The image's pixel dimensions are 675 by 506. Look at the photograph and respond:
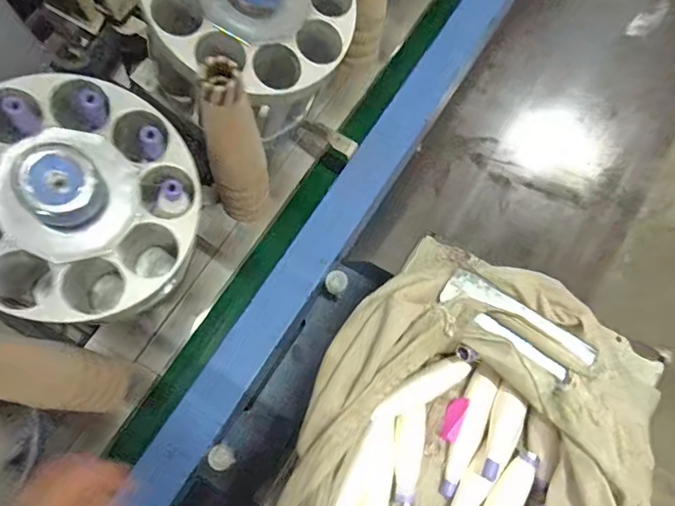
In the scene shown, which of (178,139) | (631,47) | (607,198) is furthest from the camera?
(631,47)

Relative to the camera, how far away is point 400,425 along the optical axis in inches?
24.64

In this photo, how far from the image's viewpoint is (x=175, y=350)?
106.3 centimetres

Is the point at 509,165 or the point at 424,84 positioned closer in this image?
the point at 424,84

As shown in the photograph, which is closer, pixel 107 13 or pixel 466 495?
pixel 466 495

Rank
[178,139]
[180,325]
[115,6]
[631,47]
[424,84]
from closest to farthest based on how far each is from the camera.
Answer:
[178,139] < [115,6] < [180,325] < [424,84] < [631,47]

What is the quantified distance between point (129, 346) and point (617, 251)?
127.5 cm

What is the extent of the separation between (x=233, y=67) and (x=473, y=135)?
1.172 m

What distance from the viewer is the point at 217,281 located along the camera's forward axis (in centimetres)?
110.4

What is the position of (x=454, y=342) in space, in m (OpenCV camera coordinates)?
(0.148, 0.115, 0.603)

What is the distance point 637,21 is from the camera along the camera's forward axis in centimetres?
164.0

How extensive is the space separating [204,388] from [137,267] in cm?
39.3

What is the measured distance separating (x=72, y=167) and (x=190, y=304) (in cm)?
67.2

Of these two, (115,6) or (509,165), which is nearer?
(115,6)

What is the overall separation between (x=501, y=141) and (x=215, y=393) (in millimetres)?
1116

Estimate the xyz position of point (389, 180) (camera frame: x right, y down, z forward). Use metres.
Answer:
(0.120, -0.169, 1.141)

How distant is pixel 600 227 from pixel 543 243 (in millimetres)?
161

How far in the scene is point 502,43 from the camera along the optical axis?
1549 millimetres

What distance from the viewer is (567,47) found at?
1579mm

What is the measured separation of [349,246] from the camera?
1109 mm

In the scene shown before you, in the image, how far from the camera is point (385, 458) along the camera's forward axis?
0.616 meters

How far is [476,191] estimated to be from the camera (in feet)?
4.474

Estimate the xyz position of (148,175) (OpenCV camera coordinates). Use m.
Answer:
(-0.199, -0.080, 0.501)
